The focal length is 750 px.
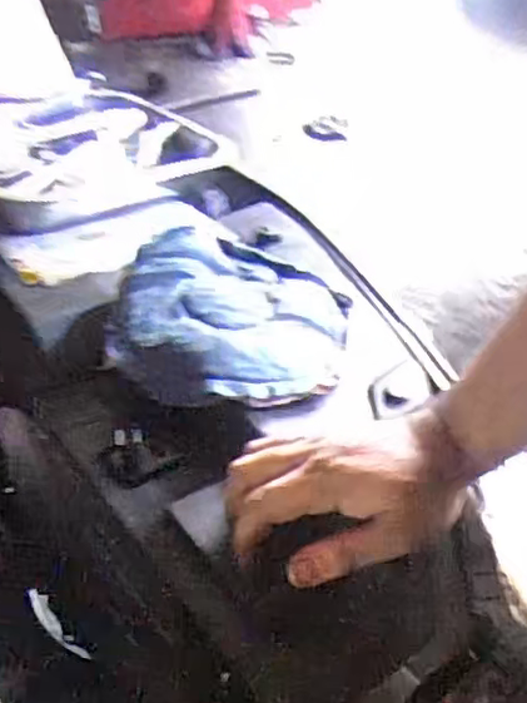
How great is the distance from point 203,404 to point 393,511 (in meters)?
0.16

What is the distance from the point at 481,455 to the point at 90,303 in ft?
1.02

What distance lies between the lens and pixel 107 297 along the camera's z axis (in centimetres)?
57.2

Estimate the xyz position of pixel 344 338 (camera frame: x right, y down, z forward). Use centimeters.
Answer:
(6.0, -0.8, 55.0)

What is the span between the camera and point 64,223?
63.4 cm

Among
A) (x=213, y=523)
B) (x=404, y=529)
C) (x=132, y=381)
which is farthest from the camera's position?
(x=132, y=381)

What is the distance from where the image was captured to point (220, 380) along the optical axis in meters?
0.49

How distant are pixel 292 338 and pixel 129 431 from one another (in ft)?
0.43

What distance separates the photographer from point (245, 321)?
0.54 m

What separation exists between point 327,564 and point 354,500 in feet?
0.12

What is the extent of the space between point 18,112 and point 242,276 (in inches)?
11.59

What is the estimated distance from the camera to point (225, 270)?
58.9 centimetres

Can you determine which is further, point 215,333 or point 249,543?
point 215,333

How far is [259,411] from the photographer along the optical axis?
1.600 ft

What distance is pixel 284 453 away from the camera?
1.338ft

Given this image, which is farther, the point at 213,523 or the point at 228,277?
the point at 228,277

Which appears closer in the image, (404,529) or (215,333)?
(404,529)

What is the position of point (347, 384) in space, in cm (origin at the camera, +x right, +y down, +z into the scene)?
(5.9, 2.3, 52.0)

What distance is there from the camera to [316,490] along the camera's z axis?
38.2cm

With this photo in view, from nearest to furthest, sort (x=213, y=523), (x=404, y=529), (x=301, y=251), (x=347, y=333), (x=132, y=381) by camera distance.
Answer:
1. (x=404, y=529)
2. (x=213, y=523)
3. (x=132, y=381)
4. (x=347, y=333)
5. (x=301, y=251)

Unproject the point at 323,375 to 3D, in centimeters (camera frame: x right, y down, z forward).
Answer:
(4.2, 1.7, 52.0)

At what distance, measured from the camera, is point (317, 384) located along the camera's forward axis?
1.676 ft

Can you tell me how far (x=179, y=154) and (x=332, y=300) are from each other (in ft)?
0.77
